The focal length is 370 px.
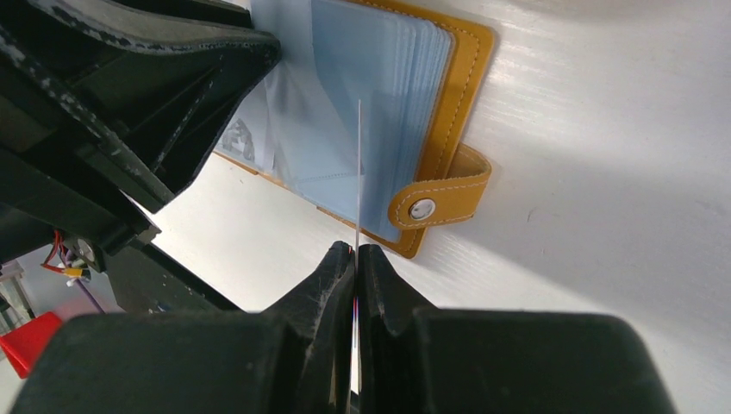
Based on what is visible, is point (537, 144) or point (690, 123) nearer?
point (690, 123)

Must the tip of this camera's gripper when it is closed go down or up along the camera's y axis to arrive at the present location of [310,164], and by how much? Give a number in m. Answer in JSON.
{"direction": "up", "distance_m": 0.038}

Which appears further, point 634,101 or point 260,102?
point 260,102

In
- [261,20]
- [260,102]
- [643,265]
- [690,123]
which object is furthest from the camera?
[260,102]

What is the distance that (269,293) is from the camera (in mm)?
268

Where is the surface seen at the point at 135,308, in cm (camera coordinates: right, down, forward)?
(-26.4, 12.0, 42.9)

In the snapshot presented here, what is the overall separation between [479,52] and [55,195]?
133mm

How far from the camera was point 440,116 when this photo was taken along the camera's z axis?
14.3cm

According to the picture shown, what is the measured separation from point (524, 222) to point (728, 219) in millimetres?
59

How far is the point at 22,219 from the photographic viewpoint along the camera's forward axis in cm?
39.6

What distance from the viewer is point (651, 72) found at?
0.11 meters

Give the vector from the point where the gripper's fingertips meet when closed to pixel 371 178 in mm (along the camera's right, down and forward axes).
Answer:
(6, -30, 13)

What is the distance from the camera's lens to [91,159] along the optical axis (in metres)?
0.10

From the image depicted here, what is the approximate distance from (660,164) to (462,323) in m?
0.12

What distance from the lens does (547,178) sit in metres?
0.14

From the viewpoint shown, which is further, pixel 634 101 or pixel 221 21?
pixel 221 21

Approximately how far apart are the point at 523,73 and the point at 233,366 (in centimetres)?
12.8

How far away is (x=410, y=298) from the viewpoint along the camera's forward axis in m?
0.09

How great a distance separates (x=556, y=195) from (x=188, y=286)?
315mm

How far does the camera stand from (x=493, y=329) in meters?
0.03

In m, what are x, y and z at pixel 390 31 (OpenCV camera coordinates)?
(0.010, -0.062, 0.131)

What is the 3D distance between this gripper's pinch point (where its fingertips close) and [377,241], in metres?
0.04

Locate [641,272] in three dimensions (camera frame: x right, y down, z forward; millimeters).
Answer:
(100, 24, 131)

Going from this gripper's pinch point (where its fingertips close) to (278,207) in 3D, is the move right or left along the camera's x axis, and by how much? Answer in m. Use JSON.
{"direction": "left", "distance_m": 0.047}

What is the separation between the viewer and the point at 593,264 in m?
0.14

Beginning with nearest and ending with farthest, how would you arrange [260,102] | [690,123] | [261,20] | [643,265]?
[690,123]
[643,265]
[261,20]
[260,102]

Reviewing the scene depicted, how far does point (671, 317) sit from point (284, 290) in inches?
8.14
